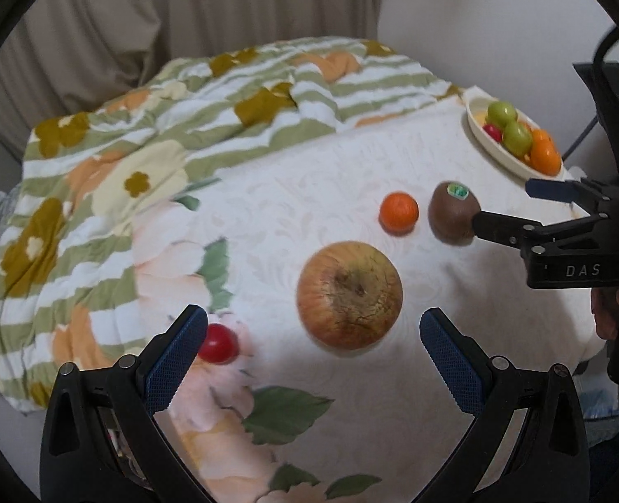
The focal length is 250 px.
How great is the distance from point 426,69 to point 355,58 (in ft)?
0.948

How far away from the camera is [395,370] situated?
6.84 inches

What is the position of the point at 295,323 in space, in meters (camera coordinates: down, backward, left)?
(0.057, -0.194, 0.011)

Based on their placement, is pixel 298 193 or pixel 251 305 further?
pixel 298 193

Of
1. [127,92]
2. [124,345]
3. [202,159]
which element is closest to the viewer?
[124,345]

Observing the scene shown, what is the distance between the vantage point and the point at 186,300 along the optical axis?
202 mm

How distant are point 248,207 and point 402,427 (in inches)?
9.50

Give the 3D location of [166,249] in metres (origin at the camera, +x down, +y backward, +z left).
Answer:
(-0.001, -0.224, 0.142)

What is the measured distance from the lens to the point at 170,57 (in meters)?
0.797

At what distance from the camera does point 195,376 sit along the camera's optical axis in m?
0.173

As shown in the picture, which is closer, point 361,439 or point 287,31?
point 361,439

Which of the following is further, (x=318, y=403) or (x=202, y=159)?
(x=202, y=159)

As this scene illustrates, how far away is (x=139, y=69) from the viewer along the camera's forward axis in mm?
721

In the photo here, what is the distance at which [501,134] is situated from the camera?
10.60 inches

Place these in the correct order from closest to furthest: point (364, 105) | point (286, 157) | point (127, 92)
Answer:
point (286, 157), point (364, 105), point (127, 92)

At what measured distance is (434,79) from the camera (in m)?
0.686

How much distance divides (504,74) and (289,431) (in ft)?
3.715

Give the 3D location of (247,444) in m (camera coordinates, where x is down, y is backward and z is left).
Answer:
(0.149, -0.149, 0.048)

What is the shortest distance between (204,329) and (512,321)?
25.7 centimetres

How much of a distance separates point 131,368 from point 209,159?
1.829 ft

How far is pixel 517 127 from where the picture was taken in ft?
0.784

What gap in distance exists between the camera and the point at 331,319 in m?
0.139

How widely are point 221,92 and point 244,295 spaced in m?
0.742
